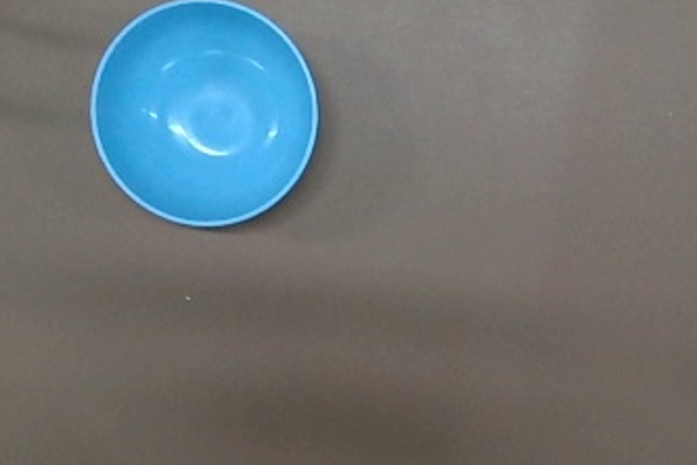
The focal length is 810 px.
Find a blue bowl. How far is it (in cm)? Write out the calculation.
Pixel: (208, 114)
Edges: (91, 113), (319, 113)
Apparent span = 319 - 91 = 228 px
Real span ~ 13.6 cm
Depth = focal length * real span / apparent span = 810 * 13.6 / 228 = 48.3 cm
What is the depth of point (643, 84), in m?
0.53
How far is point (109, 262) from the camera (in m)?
0.54
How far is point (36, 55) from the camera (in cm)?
52.2
